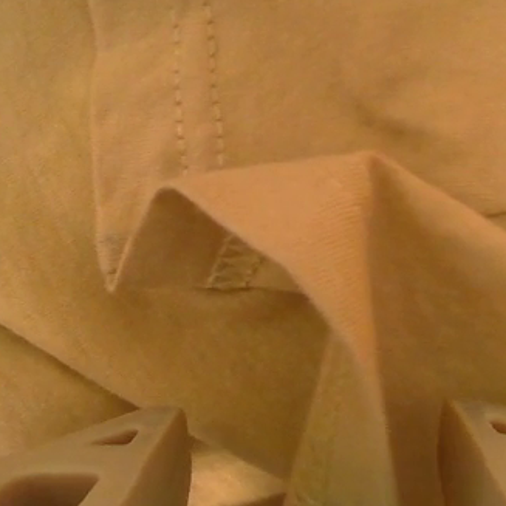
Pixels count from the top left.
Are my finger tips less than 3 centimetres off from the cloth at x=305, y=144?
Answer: nope
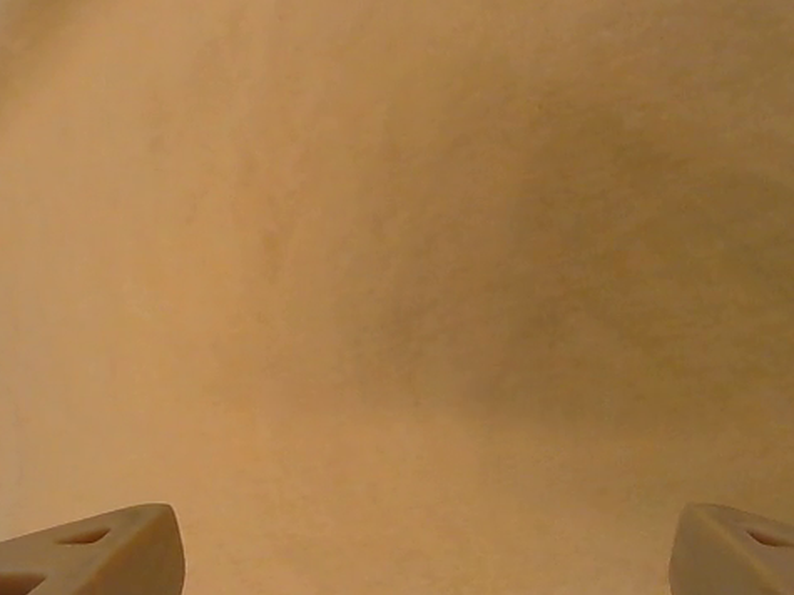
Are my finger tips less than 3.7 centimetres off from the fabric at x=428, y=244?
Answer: nope
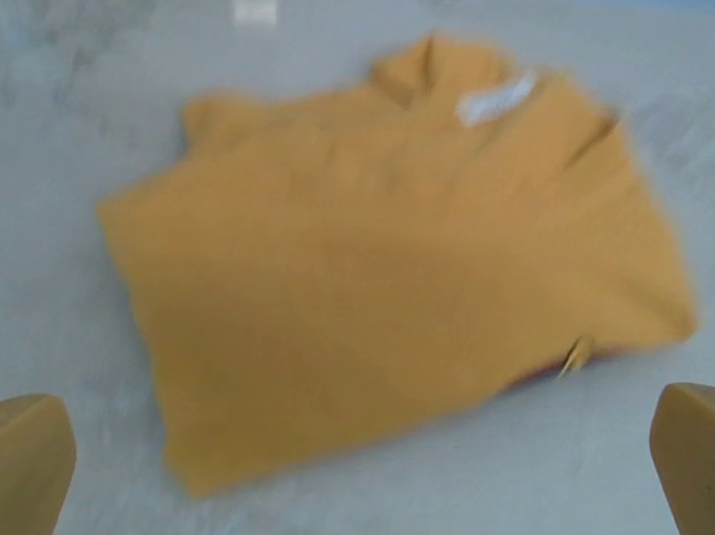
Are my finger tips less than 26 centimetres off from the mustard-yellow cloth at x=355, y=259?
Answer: yep
